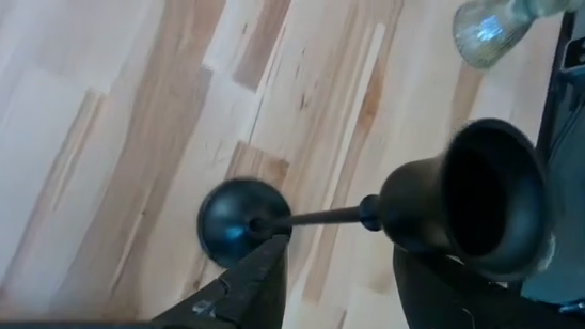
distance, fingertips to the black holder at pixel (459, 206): 0.039 m
